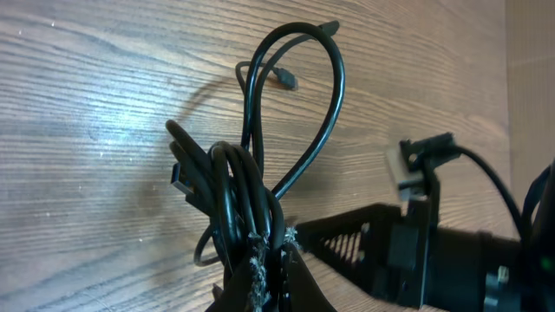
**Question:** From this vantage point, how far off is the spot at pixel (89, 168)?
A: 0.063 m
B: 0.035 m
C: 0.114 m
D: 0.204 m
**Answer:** D

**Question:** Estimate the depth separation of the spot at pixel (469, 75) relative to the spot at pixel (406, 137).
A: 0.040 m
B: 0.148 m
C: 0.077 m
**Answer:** B

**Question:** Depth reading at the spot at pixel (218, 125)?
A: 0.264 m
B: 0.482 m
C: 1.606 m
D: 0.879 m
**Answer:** A

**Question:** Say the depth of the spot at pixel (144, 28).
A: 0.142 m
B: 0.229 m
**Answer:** B

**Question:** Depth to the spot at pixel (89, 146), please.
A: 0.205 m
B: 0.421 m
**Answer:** A

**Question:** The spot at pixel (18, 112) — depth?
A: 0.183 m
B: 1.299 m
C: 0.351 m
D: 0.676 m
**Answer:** A

